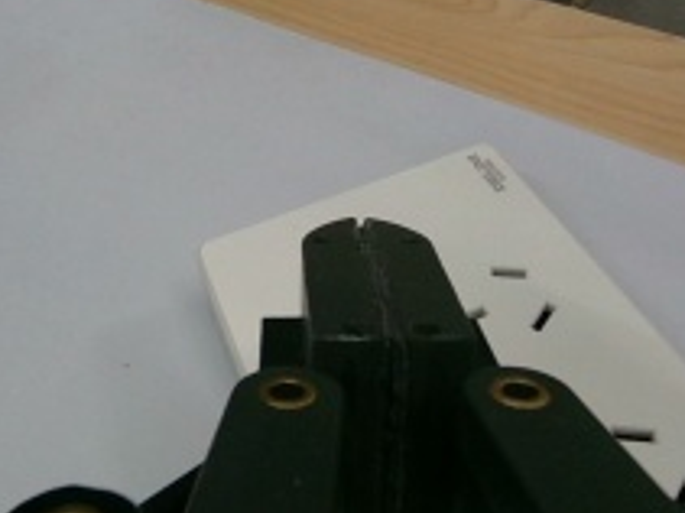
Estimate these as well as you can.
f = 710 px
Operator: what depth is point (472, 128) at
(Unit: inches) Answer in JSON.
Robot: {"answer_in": 9.2}
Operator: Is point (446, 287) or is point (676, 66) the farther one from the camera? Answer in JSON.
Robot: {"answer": "point (676, 66)"}
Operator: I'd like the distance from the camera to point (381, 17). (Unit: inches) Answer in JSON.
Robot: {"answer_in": 12.3}
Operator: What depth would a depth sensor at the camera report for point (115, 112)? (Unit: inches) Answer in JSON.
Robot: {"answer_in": 9.9}
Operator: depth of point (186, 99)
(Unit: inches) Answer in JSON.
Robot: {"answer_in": 10.0}
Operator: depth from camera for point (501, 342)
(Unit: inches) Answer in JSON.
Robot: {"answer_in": 6.1}
